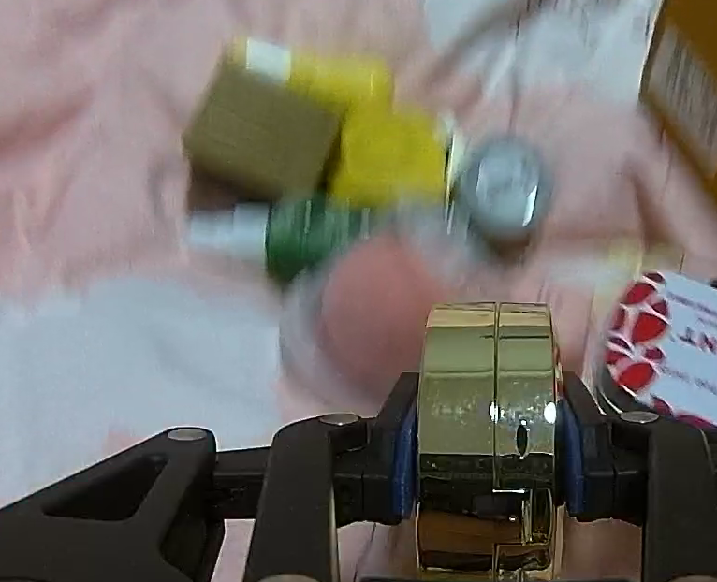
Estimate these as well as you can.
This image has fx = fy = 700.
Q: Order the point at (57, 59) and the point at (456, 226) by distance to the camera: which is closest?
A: The point at (456, 226)
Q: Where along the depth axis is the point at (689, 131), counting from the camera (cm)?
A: 30.3 cm
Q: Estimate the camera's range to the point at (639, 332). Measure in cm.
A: 17.3 cm
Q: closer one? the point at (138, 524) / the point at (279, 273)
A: The point at (138, 524)
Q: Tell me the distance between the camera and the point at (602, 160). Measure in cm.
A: 30.3 cm
